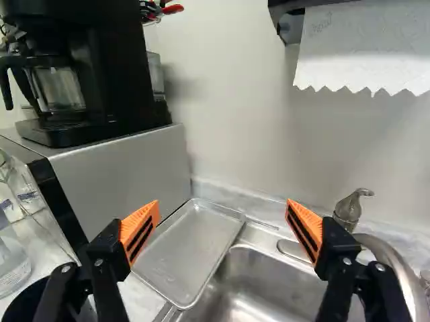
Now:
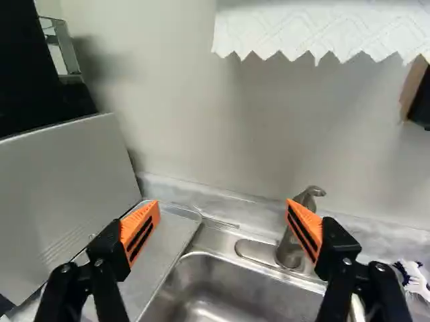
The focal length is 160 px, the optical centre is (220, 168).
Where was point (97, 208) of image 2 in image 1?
[163, 199]
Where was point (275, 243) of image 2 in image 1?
hidden
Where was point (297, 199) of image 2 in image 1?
[343, 202]
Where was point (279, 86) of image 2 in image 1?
[327, 105]
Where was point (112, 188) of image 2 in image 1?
[174, 184]
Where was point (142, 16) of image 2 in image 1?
[215, 52]
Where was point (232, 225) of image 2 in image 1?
[272, 226]
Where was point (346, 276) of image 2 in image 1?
on the gripper
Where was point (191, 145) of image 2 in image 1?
[240, 152]
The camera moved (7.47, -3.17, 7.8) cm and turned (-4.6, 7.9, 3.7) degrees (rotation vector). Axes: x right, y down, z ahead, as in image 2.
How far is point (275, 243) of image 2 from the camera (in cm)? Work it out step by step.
Match in image 1: hidden, so can't triangulate
Depth by eye ≈ 43.3 cm
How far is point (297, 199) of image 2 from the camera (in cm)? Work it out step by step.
Match in image 1: (343, 202)
Lens distortion: small
With the camera's turn undone = (343, 202) rotated by (4.6, -7.9, -3.7) degrees = (311, 180)
Shift in y = 180 − 199 = -19 px
Pixels from centre = 180 − 168 = 12 px
Depth = (focal length × move down − pixels from centre × move ahead) ÷ shift = (160 × (-3.17) − 12 × 7.8) ÷ (-19) = (-507.2 − 93.6) ÷ (-19) = -600.8 ÷ (-19) = 31.6 cm
